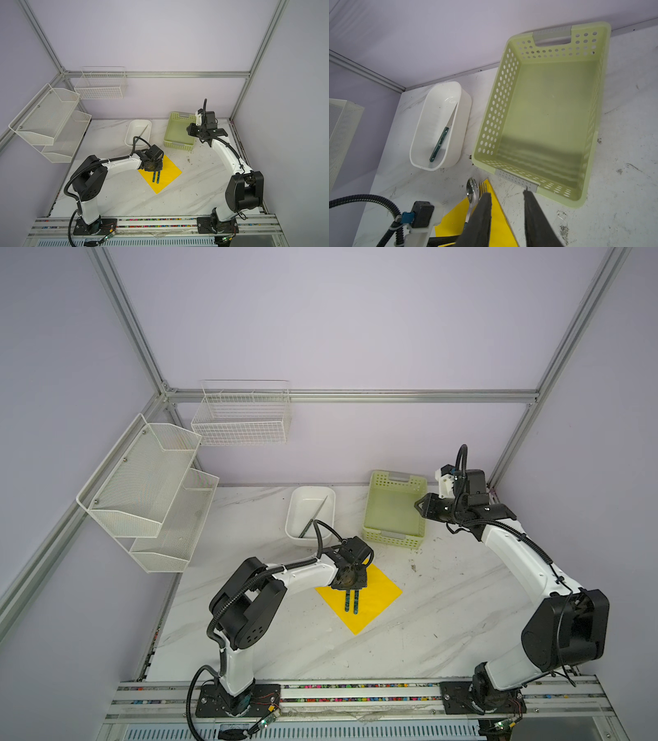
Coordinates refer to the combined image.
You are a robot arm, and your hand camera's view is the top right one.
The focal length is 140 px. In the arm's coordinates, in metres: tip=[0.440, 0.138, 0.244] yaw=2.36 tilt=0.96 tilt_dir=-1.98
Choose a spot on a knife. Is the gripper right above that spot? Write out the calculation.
Knife: at (441, 141)
Going straight down, the gripper lands at: (547, 189)
Offset right in the image ≈ -0.334 m
Offset up in the image ≈ 0.128 m
Image right, in the arm's axes = (cos(yaw), sin(yaw)) = (cos(2.36), sin(2.36)) = (-0.710, 0.704)
Image up, in the arm's axes = (-sin(yaw), cos(yaw)) = (-0.704, -0.710)
Move = offset right × image right + offset up × image up = -0.334 × (-0.710, 0.704) + 0.128 × (-0.704, -0.710) = (0.147, -0.326) m
Goal = tip + move = (0.440, 0.138) + (0.147, -0.326) = (0.587, -0.188) m
Distance to move = √(0.147² + (-0.326)²) = 0.358 m
Lined up (within 0.02 m)? 0.358 ≥ 0.02, so no
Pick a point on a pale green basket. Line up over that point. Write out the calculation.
Pale green basket: at (499, 96)
Going straight down, the gripper lands at: (547, 189)
Offset right in the image ≈ -0.095 m
Offset up in the image ≈ 0.191 m
Image right, in the arm's axes = (cos(yaw), sin(yaw)) = (cos(2.36), sin(2.36)) = (-0.710, 0.704)
Image up, in the arm's axes = (-sin(yaw), cos(yaw)) = (-0.704, -0.710)
Move = offset right × image right + offset up × image up = -0.095 × (-0.710, 0.704) + 0.191 × (-0.704, -0.710) = (-0.067, -0.202) m
Goal = tip + move = (0.440, 0.138) + (-0.067, -0.202) = (0.373, -0.064) m
Distance to move = √((-0.067)² + (-0.202)²) = 0.213 m
Lined up to begin with (within 0.02 m)? 0.213 ≥ 0.02, so no
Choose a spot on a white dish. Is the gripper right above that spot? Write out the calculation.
White dish: at (463, 119)
Going straight down, the gripper lands at: (547, 189)
Offset right in the image ≈ -0.236 m
Offset up in the image ≈ 0.173 m
Image right, in the arm's axes = (cos(yaw), sin(yaw)) = (cos(2.36), sin(2.36)) = (-0.710, 0.704)
Image up, in the arm's axes = (-sin(yaw), cos(yaw)) = (-0.704, -0.710)
Move = offset right × image right + offset up × image up = -0.236 × (-0.710, 0.704) + 0.173 × (-0.704, -0.710) = (0.046, -0.289) m
Goal = tip + move = (0.440, 0.138) + (0.046, -0.289) = (0.486, -0.151) m
Distance to move = √(0.046² + (-0.289)²) = 0.293 m
Lined up (within 0.02 m)? 0.293 ≥ 0.02, so no
